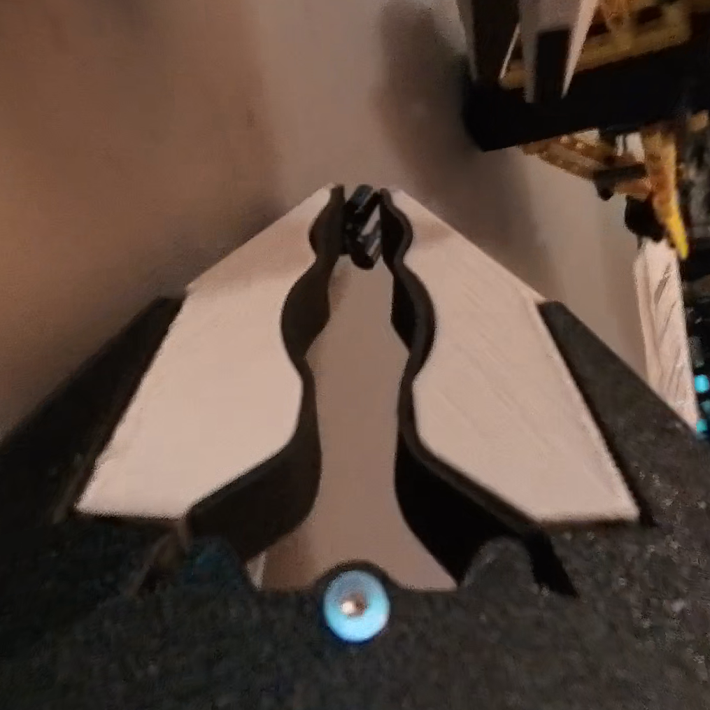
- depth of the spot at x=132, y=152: 4.6 inches
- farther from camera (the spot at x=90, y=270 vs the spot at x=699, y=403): the spot at x=699, y=403
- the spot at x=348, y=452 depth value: 7.1 inches
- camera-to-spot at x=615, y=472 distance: 2.8 inches
